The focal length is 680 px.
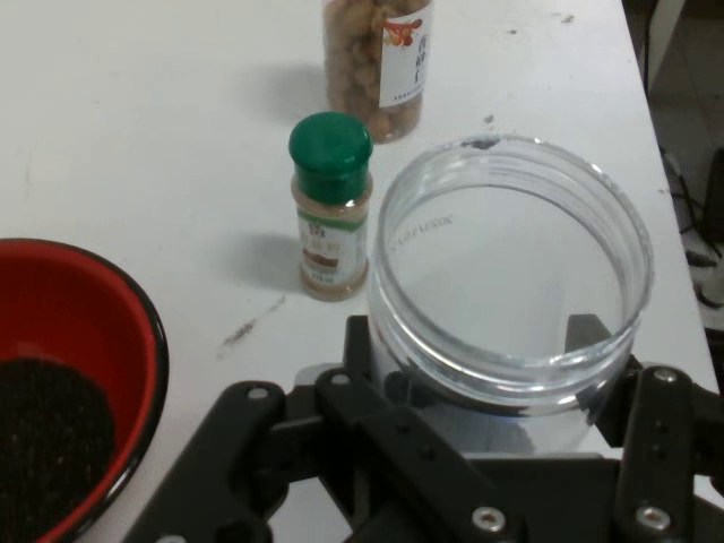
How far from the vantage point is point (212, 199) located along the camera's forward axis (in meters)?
0.41

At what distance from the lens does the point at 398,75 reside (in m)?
0.39

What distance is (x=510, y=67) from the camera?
485 millimetres

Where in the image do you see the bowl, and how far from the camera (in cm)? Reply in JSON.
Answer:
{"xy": [70, 329], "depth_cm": 32.5}

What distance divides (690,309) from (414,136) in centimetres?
19.3

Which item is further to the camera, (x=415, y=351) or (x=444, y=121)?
(x=444, y=121)

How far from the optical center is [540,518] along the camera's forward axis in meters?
0.10

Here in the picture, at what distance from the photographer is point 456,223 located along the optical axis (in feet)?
0.59

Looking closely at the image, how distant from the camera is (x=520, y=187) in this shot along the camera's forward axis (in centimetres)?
17.9

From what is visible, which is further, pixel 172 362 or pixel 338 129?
pixel 172 362

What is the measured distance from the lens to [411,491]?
10.2 cm

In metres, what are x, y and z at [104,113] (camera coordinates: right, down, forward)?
(-0.168, -0.102, 0.449)

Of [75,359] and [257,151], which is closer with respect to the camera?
[75,359]

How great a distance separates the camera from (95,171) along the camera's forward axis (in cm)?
41.9

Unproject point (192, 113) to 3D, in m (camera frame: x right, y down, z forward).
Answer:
(-0.111, -0.103, 0.450)

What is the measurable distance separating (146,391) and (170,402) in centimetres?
6.6

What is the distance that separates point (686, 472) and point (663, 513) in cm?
1.3

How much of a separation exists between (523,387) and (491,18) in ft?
1.43
